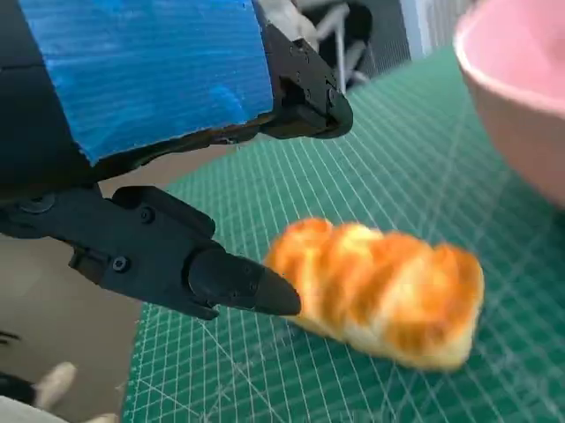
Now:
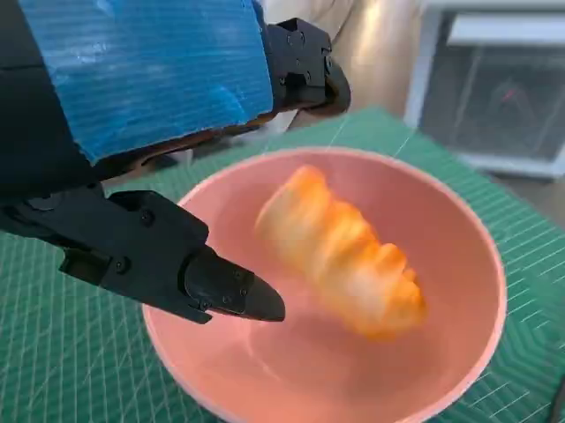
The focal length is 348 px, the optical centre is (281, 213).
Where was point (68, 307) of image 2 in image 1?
[313, 206]
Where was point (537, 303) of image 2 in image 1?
out of view
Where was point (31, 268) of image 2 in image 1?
[264, 183]
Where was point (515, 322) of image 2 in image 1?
out of view
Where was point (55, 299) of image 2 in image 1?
[296, 201]
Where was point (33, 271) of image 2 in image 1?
[268, 185]
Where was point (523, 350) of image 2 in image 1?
out of view
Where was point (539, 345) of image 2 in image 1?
out of view
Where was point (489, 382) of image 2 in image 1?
out of view
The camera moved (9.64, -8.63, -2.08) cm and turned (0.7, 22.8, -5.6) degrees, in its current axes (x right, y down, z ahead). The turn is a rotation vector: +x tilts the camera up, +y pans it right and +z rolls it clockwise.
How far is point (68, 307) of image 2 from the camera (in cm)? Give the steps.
In image 1: (313, 206)
Lens distortion: small
Corrected for the turn = (313, 206) rotated by (-0.7, -22.8, 5.6) degrees = (172, 206)
Disparity in x = 172 - 68 = 104 px
Pixels from centre = 172 - 281 = -109 px
Depth = (focal length * move right - pixels from centre * move ahead) / disparity = (348 * 9.64 - (-109) * (-2.08)) / 104 = (3354.72 - 226.72) / 104 = 3128 / 104 = 30.1 cm
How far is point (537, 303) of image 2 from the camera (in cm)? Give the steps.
In image 1: out of view, so can't triangulate
Estimated depth: about 26.5 cm
